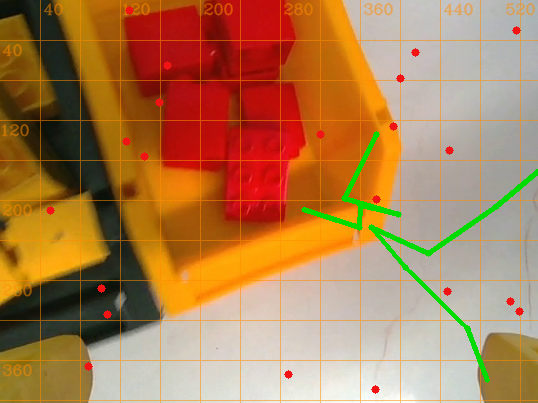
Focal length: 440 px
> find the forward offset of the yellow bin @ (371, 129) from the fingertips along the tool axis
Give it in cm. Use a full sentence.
Ignoring sideways offset, the yellow bin @ (371, 129) is ahead of the fingertips along the approach axis by 12.4 centimeters.
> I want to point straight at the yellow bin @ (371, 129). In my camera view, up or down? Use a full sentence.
Going by the hand-eye camera, the hand must shift toward the yellow bin @ (371, 129) up.
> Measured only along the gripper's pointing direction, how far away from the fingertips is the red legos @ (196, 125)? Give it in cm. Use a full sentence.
The axial distance from the jaws to the red legos @ (196, 125) is 14.8 centimeters.
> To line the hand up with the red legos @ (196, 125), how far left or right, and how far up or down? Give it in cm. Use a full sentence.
The alignment correction needed for the red legos @ (196, 125) in the gripper frame is 4.4 centimeters to the left and 0.7 centimeters up.
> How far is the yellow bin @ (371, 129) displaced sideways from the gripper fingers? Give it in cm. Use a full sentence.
The arm's lateral step to align the jaws with the yellow bin @ (371, 129) is 4.1 centimeters to the right.
